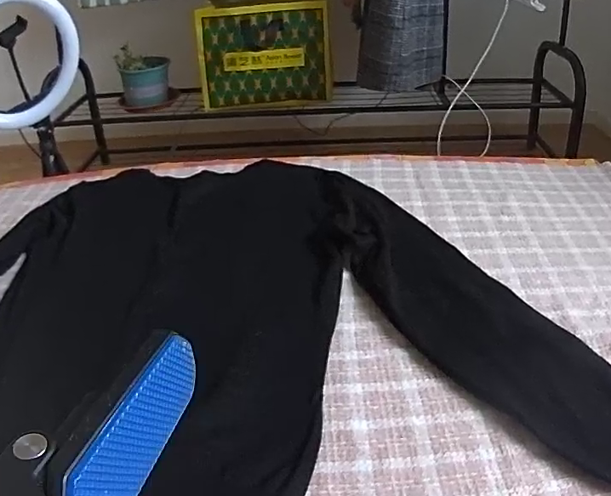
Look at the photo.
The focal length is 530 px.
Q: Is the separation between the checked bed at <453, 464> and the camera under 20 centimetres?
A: No
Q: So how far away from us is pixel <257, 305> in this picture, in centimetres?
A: Approx. 53.7 centimetres
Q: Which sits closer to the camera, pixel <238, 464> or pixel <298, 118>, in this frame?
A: Pixel <238, 464>
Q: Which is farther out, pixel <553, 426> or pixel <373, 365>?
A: Pixel <373, 365>
